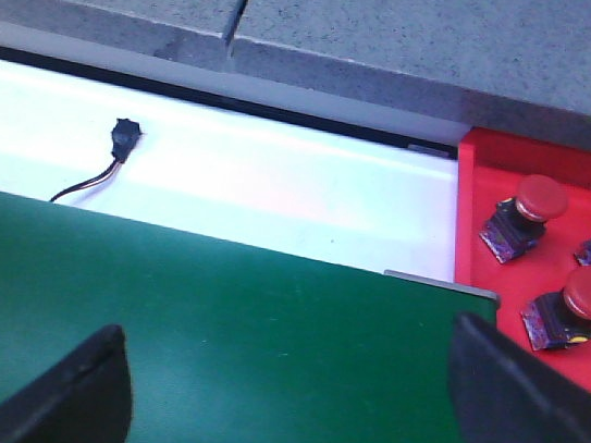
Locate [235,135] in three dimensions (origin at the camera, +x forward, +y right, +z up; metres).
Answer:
(0.498, -0.056, 0.081)

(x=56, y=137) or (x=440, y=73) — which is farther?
(x=56, y=137)

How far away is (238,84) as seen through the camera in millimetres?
493

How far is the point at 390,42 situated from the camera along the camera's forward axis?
0.446 metres

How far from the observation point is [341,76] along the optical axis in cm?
44.3

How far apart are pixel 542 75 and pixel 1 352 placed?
0.440 metres

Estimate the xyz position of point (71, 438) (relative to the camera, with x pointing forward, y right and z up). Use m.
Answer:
(0.088, -0.037, -0.035)

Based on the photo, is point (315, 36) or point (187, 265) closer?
point (187, 265)

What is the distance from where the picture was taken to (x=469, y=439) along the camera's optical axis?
0.354ft

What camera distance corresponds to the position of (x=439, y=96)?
1.437 feet

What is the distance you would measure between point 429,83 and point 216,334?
25.9cm

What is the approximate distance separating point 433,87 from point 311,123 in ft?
0.422

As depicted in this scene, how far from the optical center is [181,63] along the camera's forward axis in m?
0.483

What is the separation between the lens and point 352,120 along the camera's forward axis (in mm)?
510

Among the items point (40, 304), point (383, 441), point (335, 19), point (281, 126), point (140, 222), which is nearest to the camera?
point (383, 441)

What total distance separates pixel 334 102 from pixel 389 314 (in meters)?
0.225

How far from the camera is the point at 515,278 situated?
1.449 feet

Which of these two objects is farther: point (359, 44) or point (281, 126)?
point (281, 126)

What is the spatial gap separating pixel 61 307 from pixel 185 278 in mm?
76

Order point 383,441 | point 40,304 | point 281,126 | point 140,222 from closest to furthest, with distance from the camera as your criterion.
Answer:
1. point 383,441
2. point 40,304
3. point 140,222
4. point 281,126

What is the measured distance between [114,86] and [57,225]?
0.211 metres

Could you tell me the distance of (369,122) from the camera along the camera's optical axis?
507mm

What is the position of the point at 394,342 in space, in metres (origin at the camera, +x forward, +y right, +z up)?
(0.337, 0.062, -0.076)
